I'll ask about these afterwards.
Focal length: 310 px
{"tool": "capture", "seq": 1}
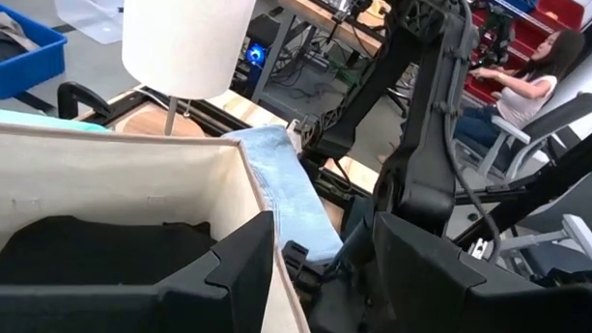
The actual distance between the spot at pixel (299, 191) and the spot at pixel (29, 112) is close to 158.1 centimetres.
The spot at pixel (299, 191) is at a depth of 55.3 centimetres.
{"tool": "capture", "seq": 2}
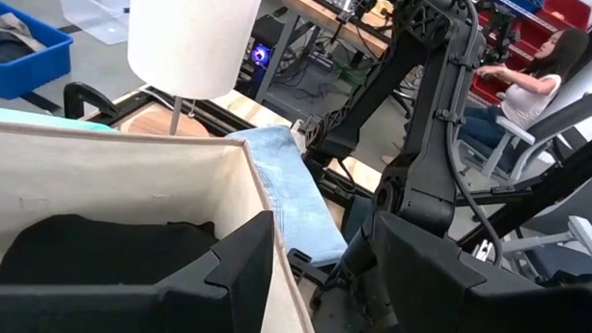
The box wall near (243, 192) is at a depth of 35.8 centimetres.
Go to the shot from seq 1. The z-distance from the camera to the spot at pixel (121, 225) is 37.1 centimetres.
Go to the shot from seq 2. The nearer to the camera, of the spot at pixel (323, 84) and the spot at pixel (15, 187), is the spot at pixel (15, 187).
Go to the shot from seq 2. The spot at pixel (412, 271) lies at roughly 7.5 centimetres from the camera.
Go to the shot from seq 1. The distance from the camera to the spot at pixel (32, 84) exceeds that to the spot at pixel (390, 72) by 107.4 centimetres.
